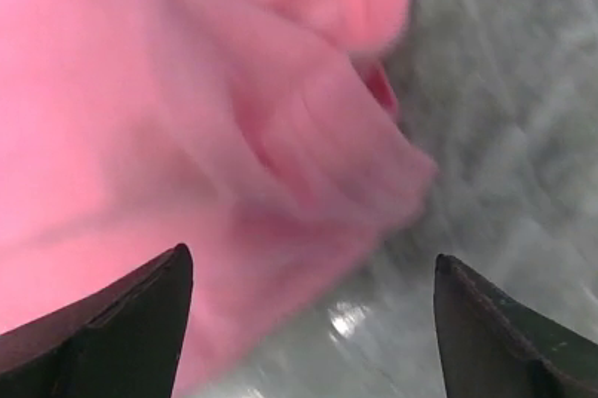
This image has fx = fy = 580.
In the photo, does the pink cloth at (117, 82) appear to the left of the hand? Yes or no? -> yes
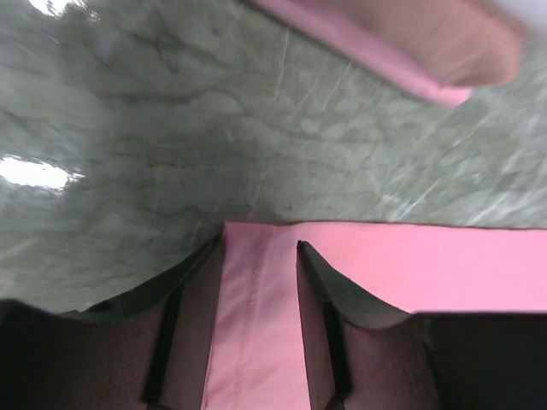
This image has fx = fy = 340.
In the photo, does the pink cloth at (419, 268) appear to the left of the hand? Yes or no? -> no
